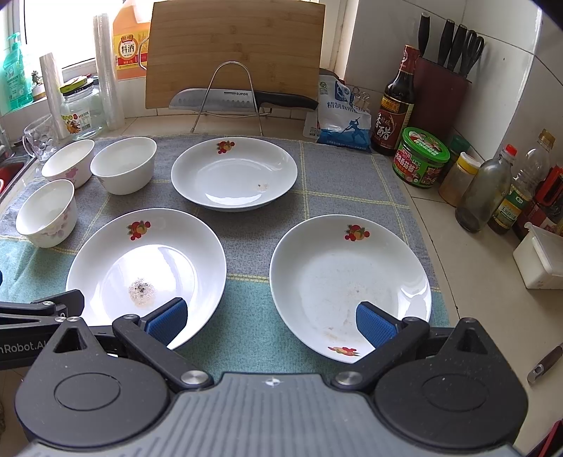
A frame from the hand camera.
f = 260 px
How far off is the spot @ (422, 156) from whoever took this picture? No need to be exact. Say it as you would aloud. thirty-nine centimetres
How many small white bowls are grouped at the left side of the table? There are three small white bowls at the left.
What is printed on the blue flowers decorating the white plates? The flowers on the white plates are red rather than blue, and nothing is visibly printed on them.
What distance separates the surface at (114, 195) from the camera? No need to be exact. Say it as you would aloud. thirty-seven centimetres
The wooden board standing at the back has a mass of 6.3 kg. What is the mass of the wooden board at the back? 6.3 kg
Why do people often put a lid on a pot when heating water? A lid keeps heat in, so the water boils faster.
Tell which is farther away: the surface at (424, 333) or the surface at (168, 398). the surface at (424, 333)
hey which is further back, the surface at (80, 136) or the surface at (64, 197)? the surface at (80, 136)
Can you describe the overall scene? A kitchen counter is covered by a grey-green cloth set with white plates and small white bowls. Bottles, jars, knives in a block and a wooden board stand around the back and right side. Dark gripper parts with blue pads reach in from the bottom edge.
